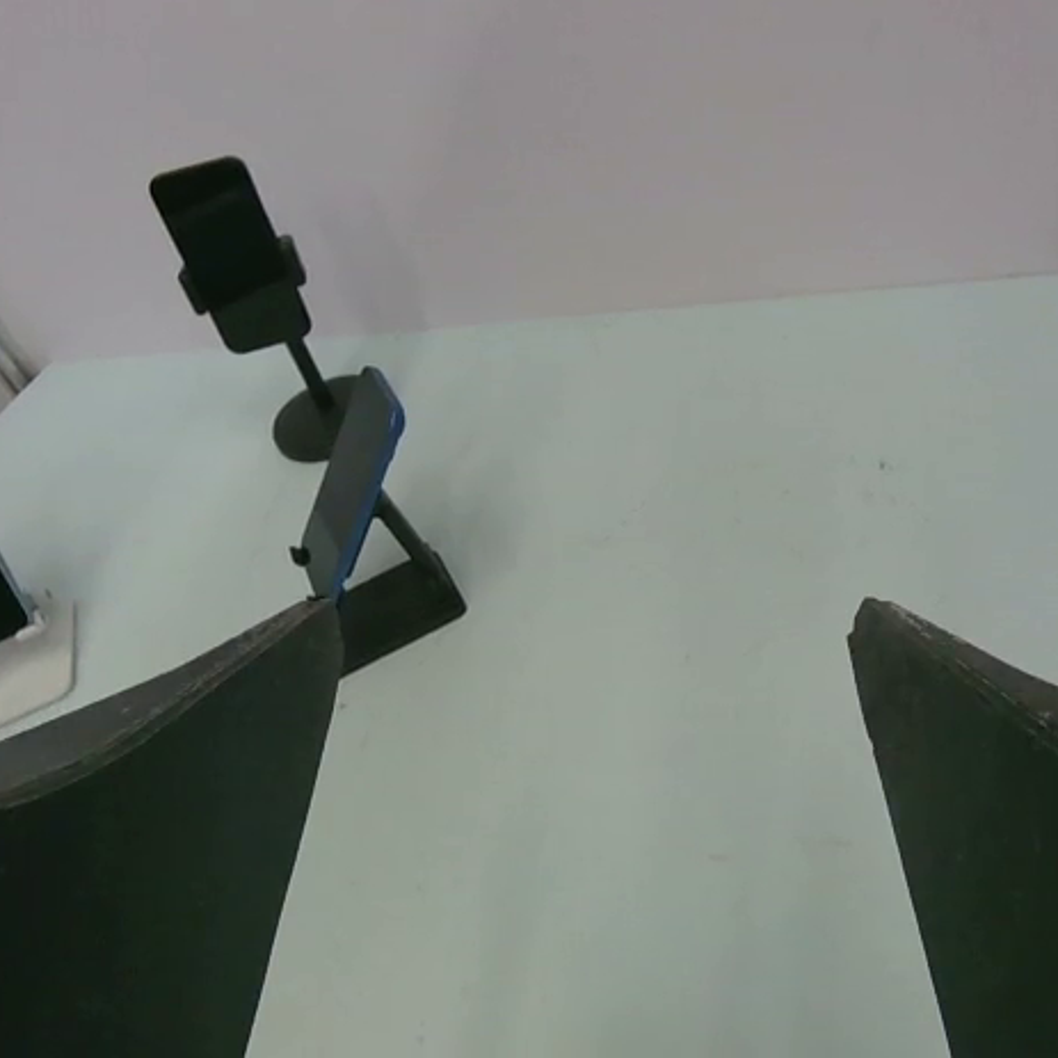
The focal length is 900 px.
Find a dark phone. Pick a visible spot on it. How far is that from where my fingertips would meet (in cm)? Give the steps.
Where the fingertips would meet: pixel (592, 616), depth: about 14.9 cm
Dark phone: pixel (211, 206), depth: about 63.8 cm
Ahead = object depth - fingertip depth = 63.8 - 14.9 = 48.9 cm
Right of the fingertips: about -27.8 cm
Down from the fingertips: about -23.9 cm
Straight-line distance = sqrt(ahead^2 + right^2 + down^2) = sqrt(48.9^2 + (-27.8)^2 + (-23.9)^2) = 61.1 cm
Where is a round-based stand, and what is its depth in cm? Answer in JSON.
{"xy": [307, 430], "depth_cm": 78.8}
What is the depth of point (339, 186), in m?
0.82
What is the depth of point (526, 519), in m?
0.67
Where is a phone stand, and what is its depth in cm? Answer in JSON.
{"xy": [398, 606], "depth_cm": 62.0}
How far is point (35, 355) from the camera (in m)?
1.05
